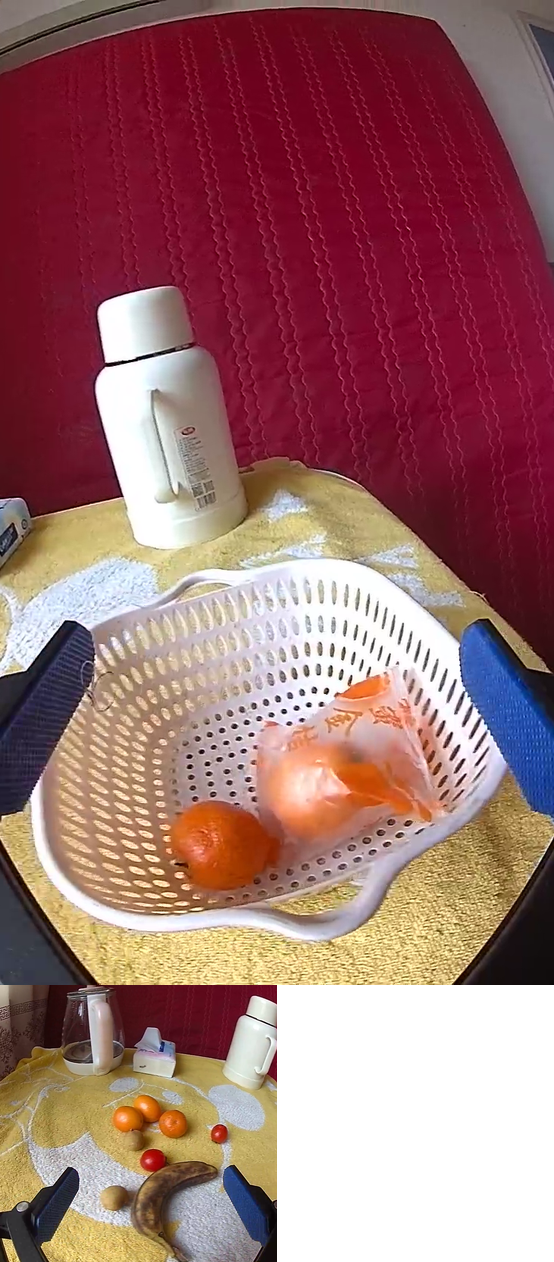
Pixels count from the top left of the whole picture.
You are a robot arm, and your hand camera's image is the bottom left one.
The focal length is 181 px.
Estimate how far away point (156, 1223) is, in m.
0.149
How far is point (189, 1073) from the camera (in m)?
0.444
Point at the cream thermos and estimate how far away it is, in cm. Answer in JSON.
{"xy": [252, 1043], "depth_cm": 36.8}
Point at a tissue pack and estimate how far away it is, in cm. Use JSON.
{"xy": [155, 1055], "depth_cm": 38.3}
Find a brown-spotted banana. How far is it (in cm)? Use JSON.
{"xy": [167, 1187], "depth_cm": 17.5}
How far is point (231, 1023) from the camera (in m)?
0.812
